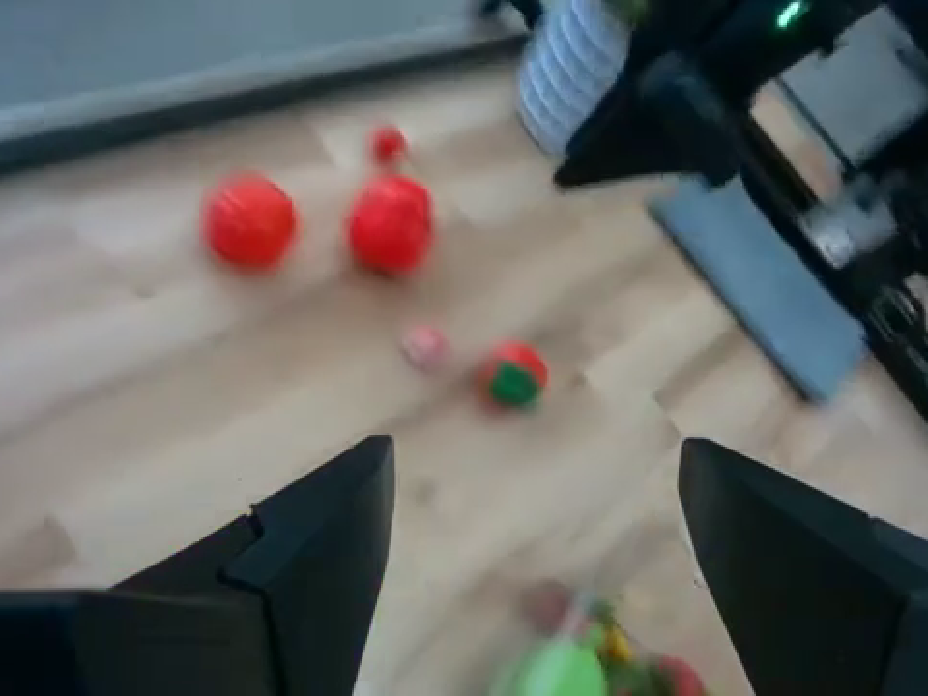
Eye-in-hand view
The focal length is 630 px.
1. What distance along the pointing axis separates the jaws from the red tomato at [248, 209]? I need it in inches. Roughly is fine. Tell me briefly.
I'd say 11 in.
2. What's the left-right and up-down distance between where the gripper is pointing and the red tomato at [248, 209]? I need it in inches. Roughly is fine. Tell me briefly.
You'd go 6 in left and 0 in up.
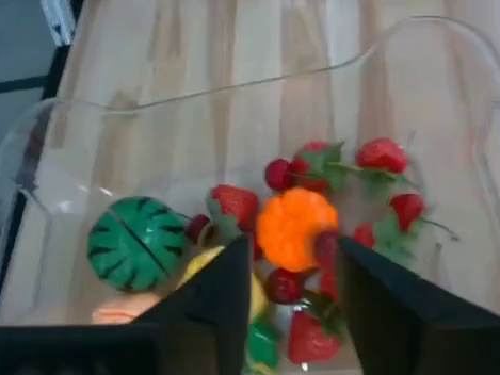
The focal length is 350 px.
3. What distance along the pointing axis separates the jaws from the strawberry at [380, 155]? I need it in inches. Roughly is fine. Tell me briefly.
I'd say 5 in.
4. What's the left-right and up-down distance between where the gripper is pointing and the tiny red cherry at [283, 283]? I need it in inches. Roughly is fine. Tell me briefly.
You'd go 0 in left and 3 in down.
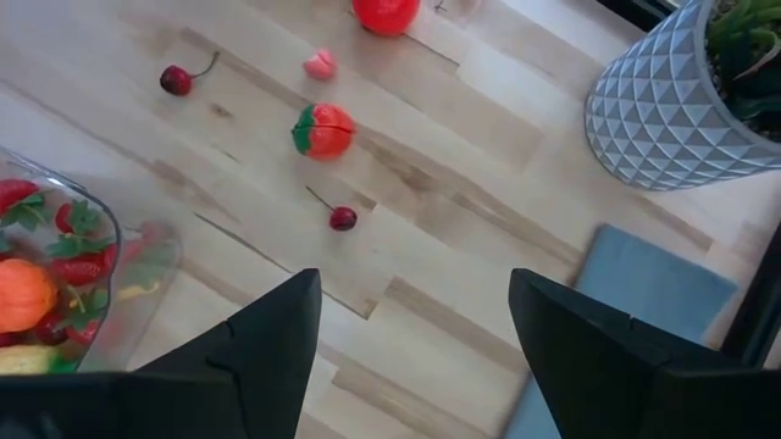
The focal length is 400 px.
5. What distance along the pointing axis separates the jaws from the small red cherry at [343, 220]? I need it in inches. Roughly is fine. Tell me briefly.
I'd say 8 in.
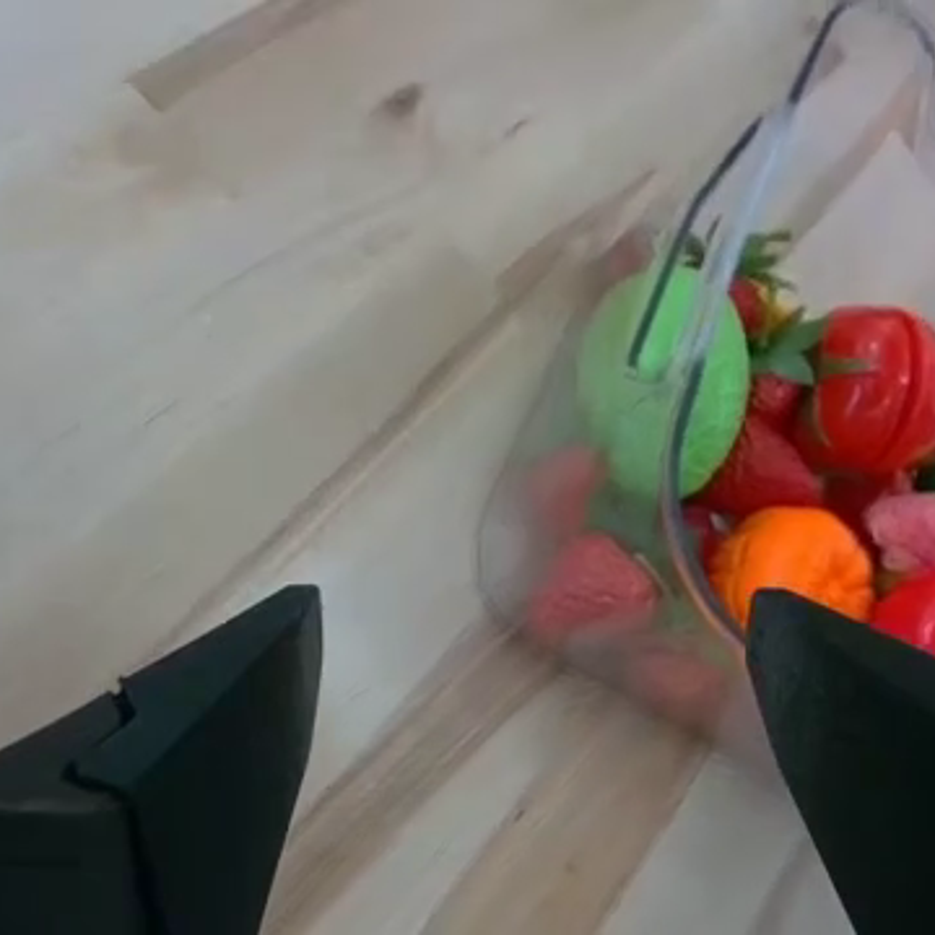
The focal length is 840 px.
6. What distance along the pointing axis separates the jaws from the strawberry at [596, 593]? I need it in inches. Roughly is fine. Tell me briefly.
I'd say 4 in.
